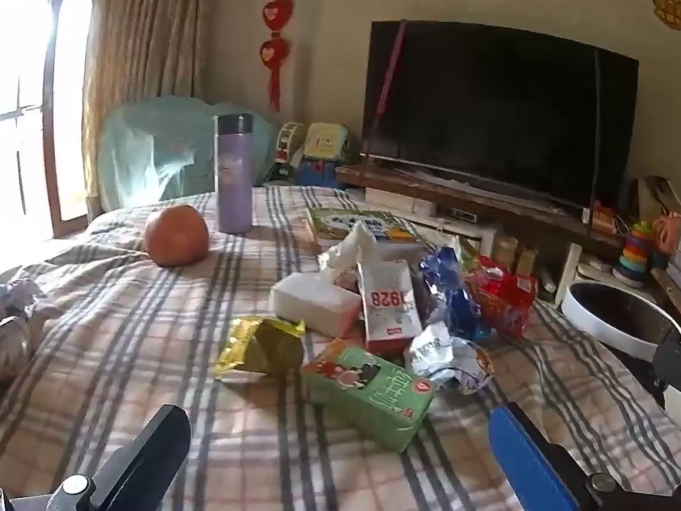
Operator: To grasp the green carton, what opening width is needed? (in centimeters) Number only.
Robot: 5.2
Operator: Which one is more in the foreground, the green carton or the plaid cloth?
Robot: plaid cloth
